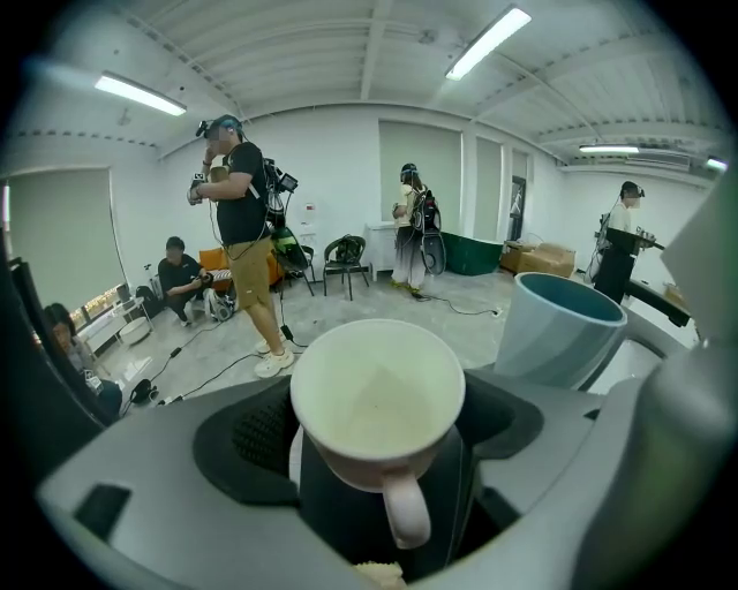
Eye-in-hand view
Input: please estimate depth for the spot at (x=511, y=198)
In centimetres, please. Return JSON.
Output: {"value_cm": 285.1}
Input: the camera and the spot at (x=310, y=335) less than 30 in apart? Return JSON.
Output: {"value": false}
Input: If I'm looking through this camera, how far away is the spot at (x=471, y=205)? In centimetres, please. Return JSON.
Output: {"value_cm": 268.0}
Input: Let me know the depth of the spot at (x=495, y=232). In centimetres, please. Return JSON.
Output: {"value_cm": 306.0}
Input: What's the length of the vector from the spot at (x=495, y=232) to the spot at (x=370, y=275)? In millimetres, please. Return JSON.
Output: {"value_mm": 2790}
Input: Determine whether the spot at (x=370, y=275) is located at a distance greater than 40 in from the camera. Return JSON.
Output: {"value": true}
